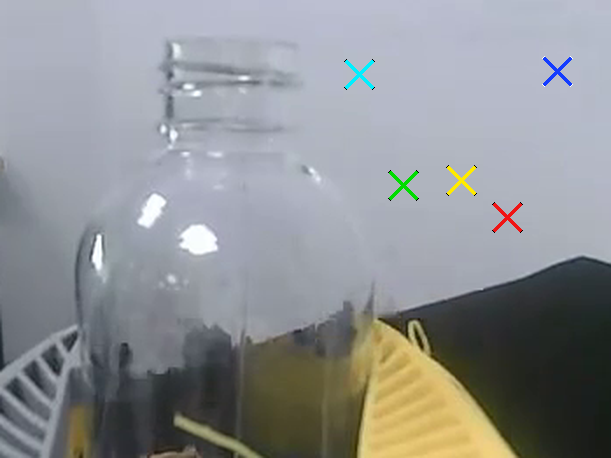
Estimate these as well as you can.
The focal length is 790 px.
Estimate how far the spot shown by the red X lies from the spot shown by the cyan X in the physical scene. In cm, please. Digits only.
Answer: 23.5
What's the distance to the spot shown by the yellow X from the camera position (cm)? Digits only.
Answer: 83.3
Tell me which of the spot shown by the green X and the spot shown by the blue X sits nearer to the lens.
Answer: spot shown by the blue X
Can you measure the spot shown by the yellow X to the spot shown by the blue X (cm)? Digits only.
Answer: 15.0
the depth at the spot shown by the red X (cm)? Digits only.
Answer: 79.9
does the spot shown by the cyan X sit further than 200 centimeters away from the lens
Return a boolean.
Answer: false
